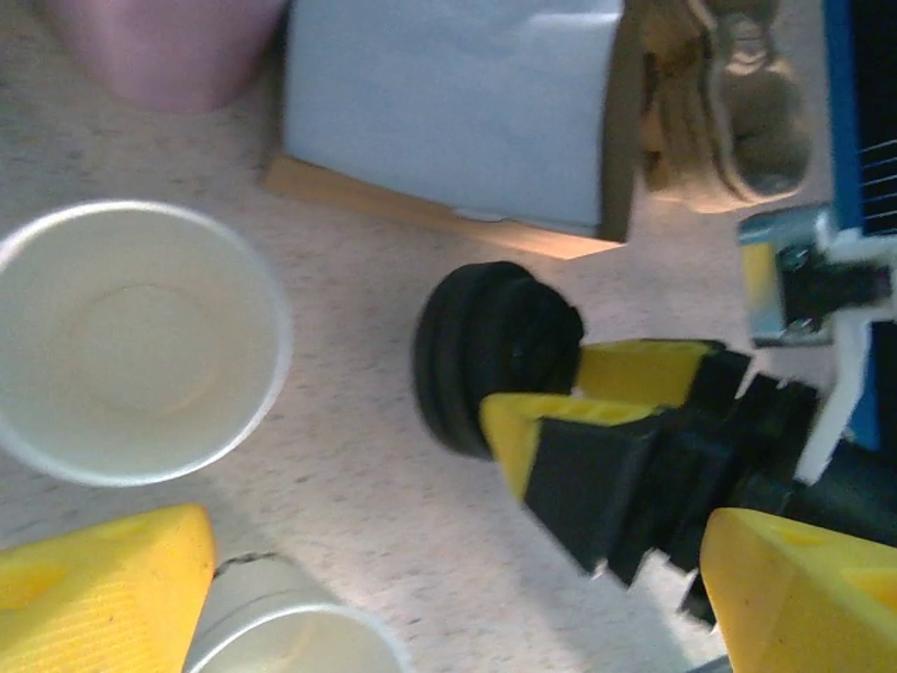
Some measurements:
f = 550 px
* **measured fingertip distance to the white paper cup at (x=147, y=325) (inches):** 9
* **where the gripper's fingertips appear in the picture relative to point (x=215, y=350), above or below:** below
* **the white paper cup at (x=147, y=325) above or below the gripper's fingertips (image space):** above
